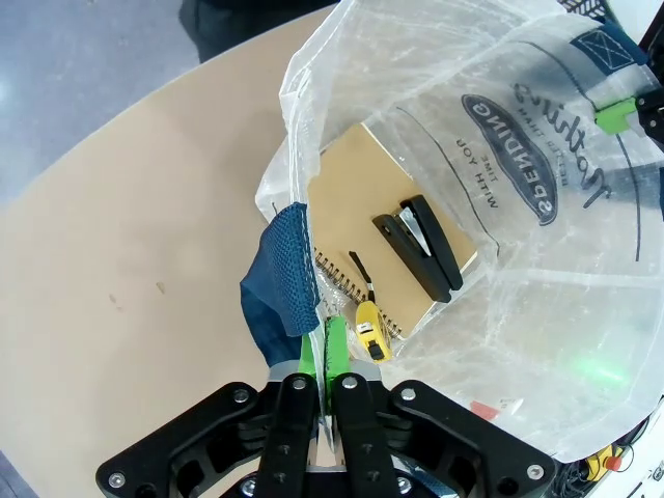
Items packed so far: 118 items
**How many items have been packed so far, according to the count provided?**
According to the count provided, 118 items have been packed so far.

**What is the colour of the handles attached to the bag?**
Dark blue.

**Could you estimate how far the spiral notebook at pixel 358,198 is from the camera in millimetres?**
Somewhere near 384 mm.

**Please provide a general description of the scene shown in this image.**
A black robotic gripper with green fingertips is grasping the edge of a translucent bag that rests on a light-coloured table. Several stationery items lie inside the open bag, and another gripper is partly visible at the right side. A grey floor can be seen beyond the table.

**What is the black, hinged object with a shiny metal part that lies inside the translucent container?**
It is a stapler.

